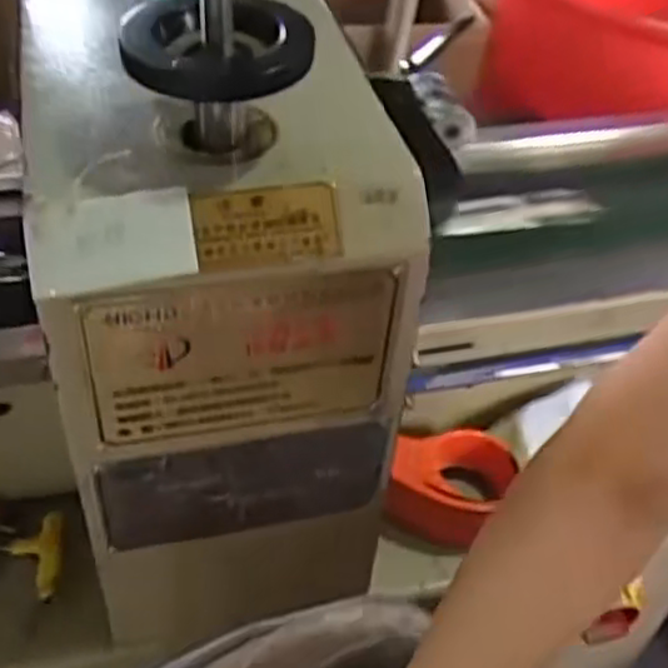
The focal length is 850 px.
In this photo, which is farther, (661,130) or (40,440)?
(661,130)

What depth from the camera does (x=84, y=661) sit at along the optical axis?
0.651 meters

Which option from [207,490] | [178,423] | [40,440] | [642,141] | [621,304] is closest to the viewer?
[178,423]

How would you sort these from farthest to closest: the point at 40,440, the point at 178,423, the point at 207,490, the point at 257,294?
the point at 40,440
the point at 207,490
the point at 178,423
the point at 257,294

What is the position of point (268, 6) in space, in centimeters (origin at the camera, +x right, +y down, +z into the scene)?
(-3.3, -16.5, 42.2)

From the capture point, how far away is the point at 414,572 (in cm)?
71.9

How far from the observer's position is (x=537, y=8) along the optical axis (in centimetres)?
107.4

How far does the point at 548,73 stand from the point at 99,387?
2.873 ft

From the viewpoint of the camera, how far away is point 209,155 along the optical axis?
0.443m

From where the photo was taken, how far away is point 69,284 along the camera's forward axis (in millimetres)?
403

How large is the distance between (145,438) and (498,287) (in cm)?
38.6

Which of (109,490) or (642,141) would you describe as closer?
(109,490)

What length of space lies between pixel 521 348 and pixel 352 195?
1.225ft

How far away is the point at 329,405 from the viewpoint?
517 mm

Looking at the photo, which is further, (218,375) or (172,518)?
(172,518)

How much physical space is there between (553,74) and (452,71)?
0.638ft

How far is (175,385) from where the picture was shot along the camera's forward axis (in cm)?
47.0

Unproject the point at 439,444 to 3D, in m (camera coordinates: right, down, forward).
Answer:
(0.095, 0.100, 0.769)

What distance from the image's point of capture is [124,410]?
47.3 centimetres

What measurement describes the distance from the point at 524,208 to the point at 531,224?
23 millimetres

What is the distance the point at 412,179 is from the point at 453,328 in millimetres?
289

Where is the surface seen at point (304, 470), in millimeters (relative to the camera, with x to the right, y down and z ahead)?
(-20, 90, 559)

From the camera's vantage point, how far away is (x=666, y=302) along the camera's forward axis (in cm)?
77.4
